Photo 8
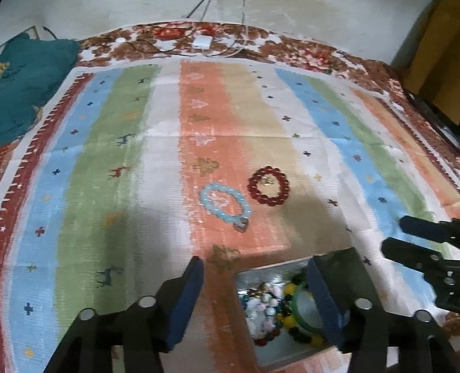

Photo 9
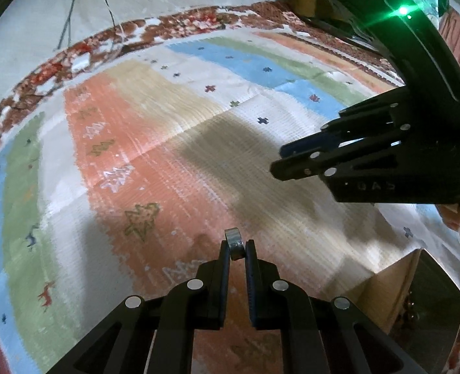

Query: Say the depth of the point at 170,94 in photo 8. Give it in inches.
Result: 18.6 inches
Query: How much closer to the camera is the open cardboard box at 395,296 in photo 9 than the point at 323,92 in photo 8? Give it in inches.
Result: 21.8 inches
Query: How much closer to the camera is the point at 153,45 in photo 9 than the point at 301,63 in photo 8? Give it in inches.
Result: 11.5 inches
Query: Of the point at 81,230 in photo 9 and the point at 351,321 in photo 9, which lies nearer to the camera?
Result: The point at 351,321 in photo 9
